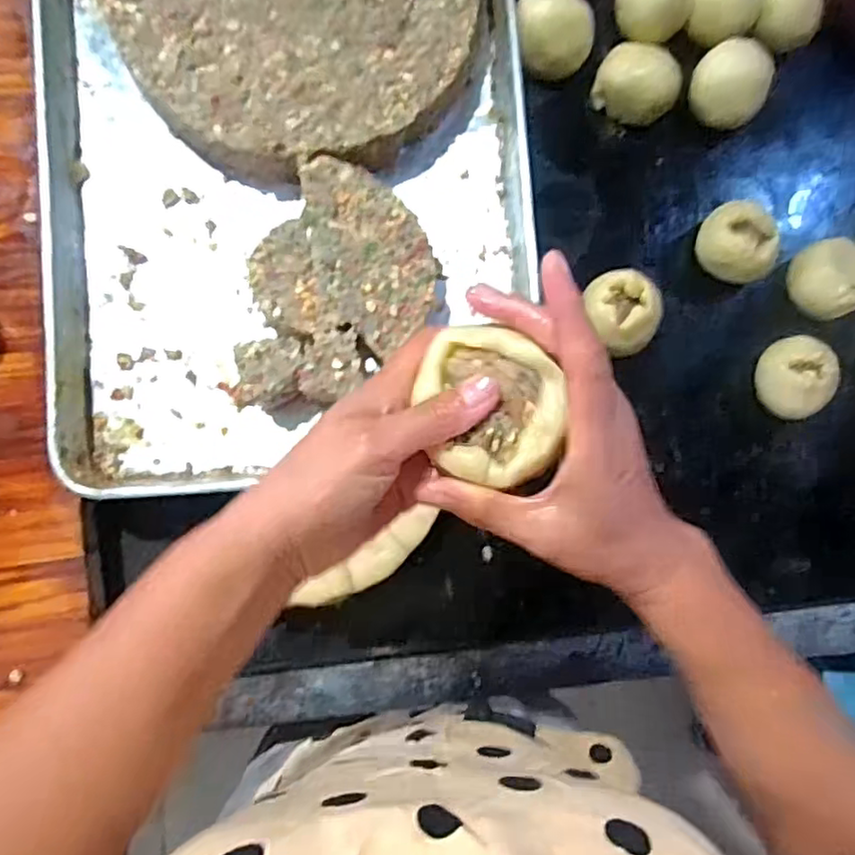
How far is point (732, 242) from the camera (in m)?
0.606
